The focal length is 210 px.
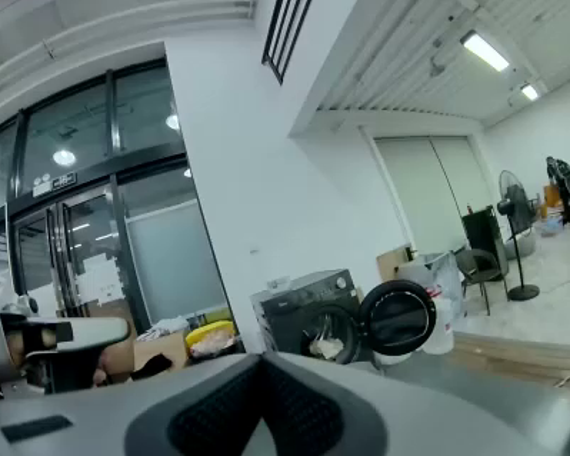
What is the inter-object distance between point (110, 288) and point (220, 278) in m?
1.282

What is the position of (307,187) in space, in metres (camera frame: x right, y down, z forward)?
(0.253, -0.441, 2.368)

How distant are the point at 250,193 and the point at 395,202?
184.5 cm

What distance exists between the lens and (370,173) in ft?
8.858

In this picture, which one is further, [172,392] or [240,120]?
[240,120]

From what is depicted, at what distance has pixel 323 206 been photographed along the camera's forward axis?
236.7 centimetres

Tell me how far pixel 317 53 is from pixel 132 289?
9.286 ft

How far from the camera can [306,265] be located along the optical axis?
2.162 m

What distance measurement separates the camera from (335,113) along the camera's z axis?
2.654 m

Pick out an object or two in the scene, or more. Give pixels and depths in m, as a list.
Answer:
- machine [307, 312]: 1.166 m

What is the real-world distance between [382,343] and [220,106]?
277.3cm

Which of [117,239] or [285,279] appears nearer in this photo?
[285,279]

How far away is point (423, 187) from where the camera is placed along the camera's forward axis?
3177 mm

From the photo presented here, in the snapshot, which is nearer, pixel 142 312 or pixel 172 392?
pixel 172 392

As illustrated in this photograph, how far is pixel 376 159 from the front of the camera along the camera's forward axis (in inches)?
109.12

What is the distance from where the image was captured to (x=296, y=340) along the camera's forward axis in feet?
3.652

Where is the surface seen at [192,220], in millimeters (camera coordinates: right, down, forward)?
(-1031, -91, 2261)

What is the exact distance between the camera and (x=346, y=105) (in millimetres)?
2635
